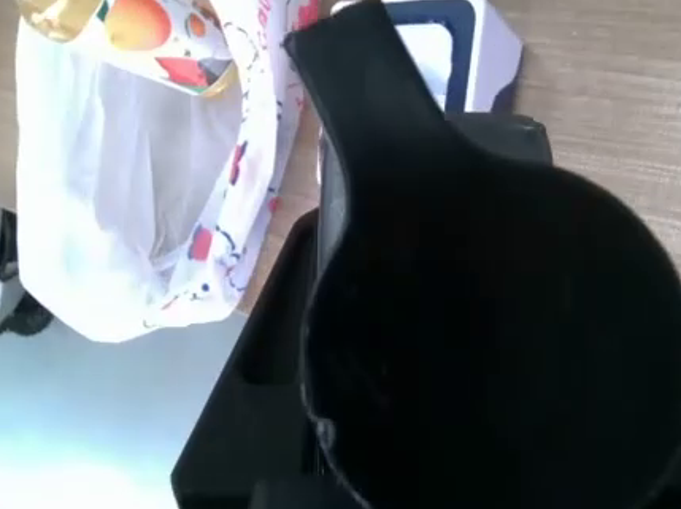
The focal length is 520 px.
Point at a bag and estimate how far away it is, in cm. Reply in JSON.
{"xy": [151, 167], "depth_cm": 46.1}
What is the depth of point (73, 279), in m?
0.394
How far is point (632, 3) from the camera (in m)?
0.274
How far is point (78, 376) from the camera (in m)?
1.687
